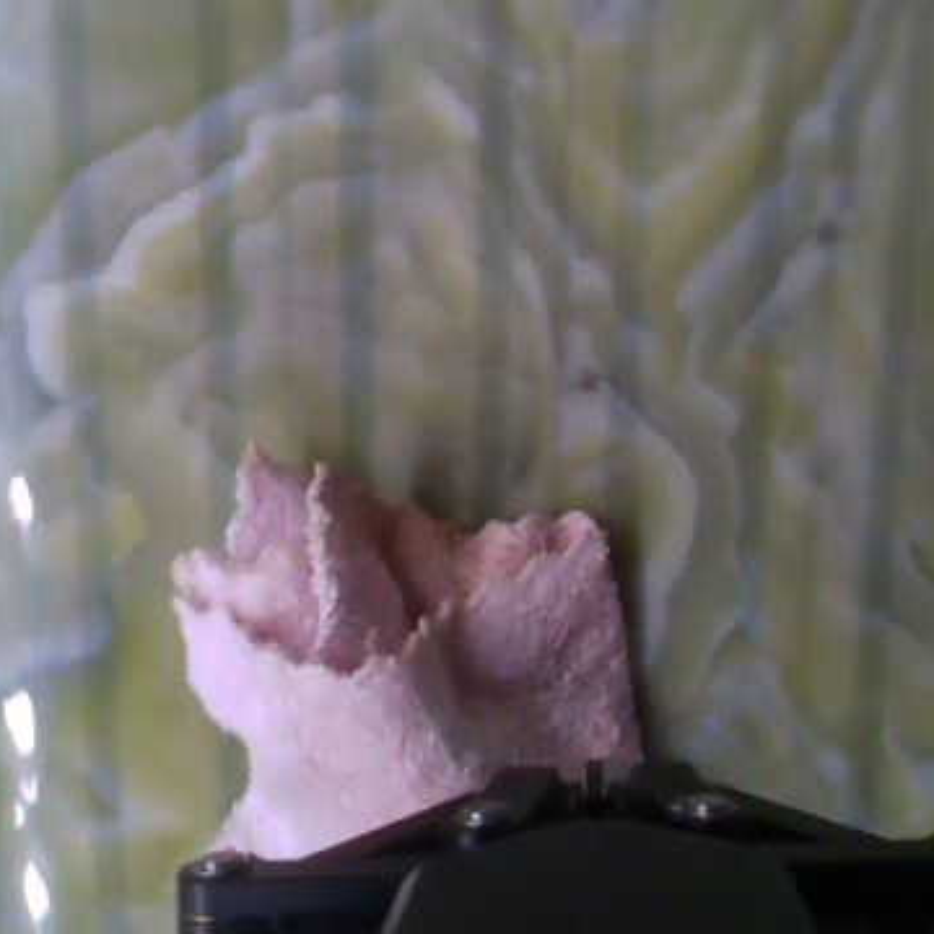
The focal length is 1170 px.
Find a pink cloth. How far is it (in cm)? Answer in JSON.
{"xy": [406, 644], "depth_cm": 29.4}
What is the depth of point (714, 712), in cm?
36.6
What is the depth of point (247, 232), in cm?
33.8
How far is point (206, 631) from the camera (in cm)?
31.3
